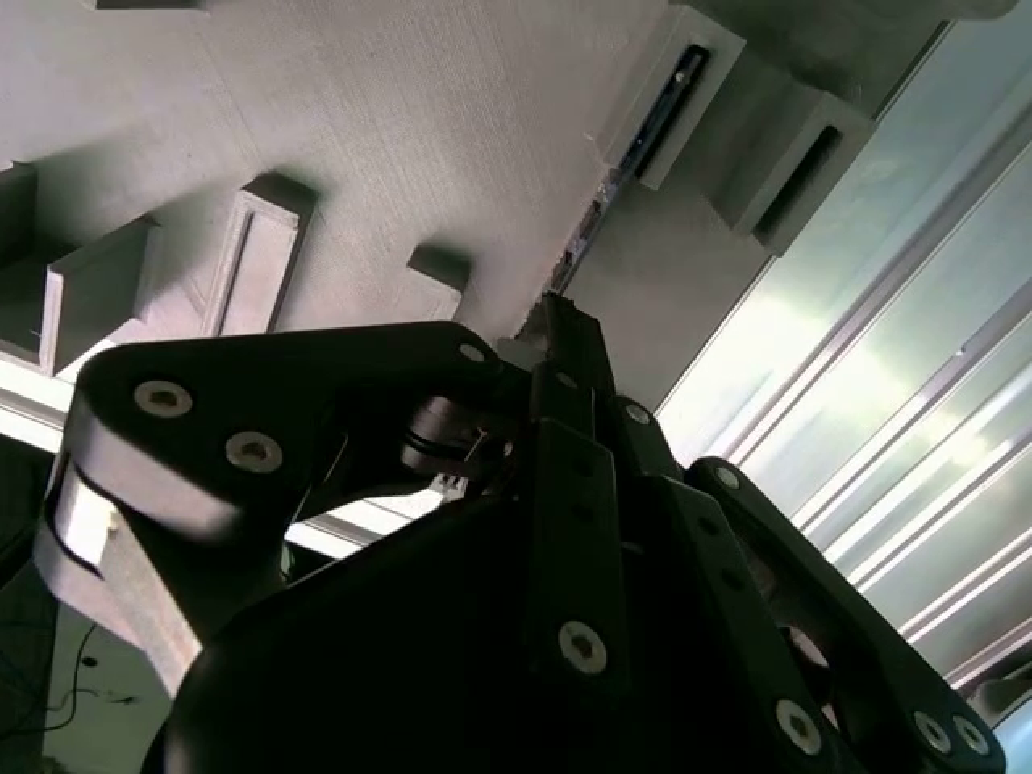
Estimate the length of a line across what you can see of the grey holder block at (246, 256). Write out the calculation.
True size ≈ 1.8 cm
Endpoints: (223, 249), (290, 271)
Size in the image = √((290 − 223)² + (271 − 249)²) = 71 px
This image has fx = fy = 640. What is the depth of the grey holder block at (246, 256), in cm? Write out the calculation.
Distance from the camera = focal length × true size / size in the image = 640 × 1.8 / 71 = 16.2 cm
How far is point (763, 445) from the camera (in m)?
0.221
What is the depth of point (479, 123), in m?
0.163
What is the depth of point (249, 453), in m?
0.076
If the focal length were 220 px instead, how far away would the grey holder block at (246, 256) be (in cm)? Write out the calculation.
Distance from the camera = focal length × true size / size in the image = 220 × 1.8 / 71 = 5.6 cm
